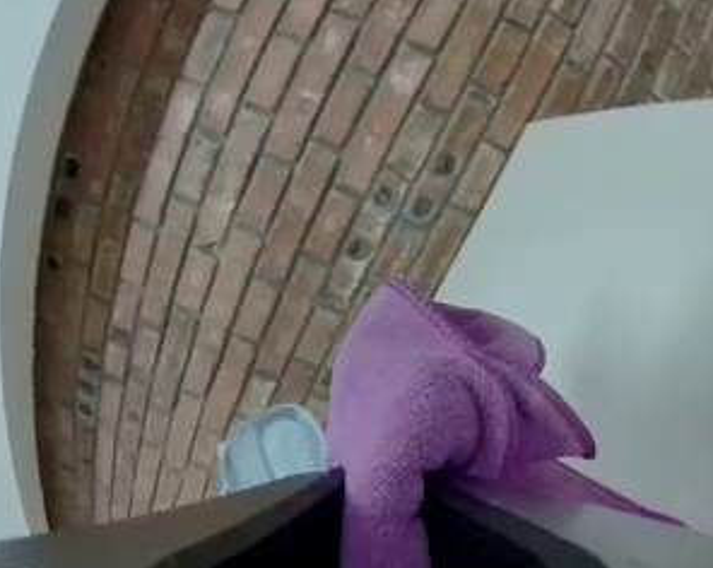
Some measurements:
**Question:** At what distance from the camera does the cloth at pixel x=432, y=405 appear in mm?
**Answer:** Its depth is about 96 millimetres.

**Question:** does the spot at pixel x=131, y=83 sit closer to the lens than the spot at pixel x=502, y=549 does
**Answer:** No.

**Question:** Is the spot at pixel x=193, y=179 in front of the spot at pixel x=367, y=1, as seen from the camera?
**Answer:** No.

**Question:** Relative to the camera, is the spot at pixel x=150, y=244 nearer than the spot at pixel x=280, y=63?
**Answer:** No.

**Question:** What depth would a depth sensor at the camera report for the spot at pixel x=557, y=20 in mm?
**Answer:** Somewhere near 460 millimetres.

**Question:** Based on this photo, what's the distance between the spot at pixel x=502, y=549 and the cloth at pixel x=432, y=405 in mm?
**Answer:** Straight line: 42 millimetres.

